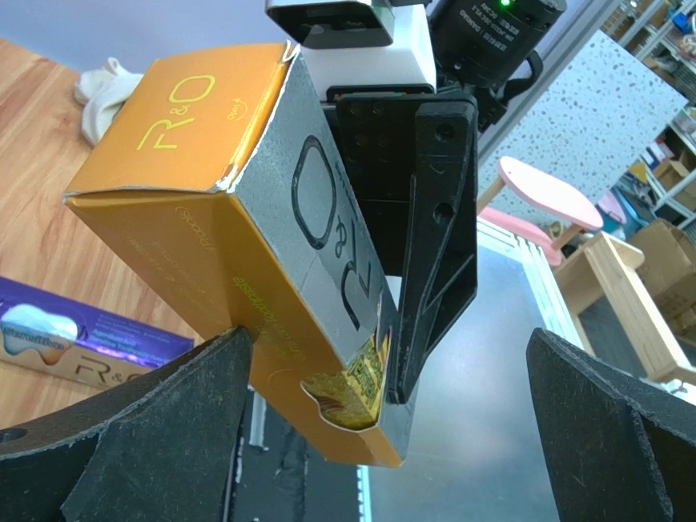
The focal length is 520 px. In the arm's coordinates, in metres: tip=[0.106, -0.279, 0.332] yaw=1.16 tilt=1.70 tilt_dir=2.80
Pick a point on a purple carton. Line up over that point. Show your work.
Purple carton: at (40, 332)
Spot straight below the gripper: (350, 386)
Error right in the picture ≈ -0.135 m
Error up in the picture ≈ 0.150 m
Picture right, in the arm's axes = (cos(yaw), sin(yaw)) = (cos(1.16), sin(1.16)) = (0.399, 0.917)
Picture up, in the arm's axes = (-sin(yaw), cos(yaw)) = (-0.917, 0.399)
Move = error right × picture right + error up × picture up = -0.135 × (0.399, 0.917) + 0.150 × (-0.917, 0.399) = (-0.191, -0.064) m
Goal = tip + move = (0.106, -0.279) + (-0.191, -0.064) = (-0.085, -0.343) m
Distance to move = √((-0.191)² + (-0.064)²) = 0.201 m
Already lined up (within 0.02 m)? 0.201 ≥ 0.02, so no
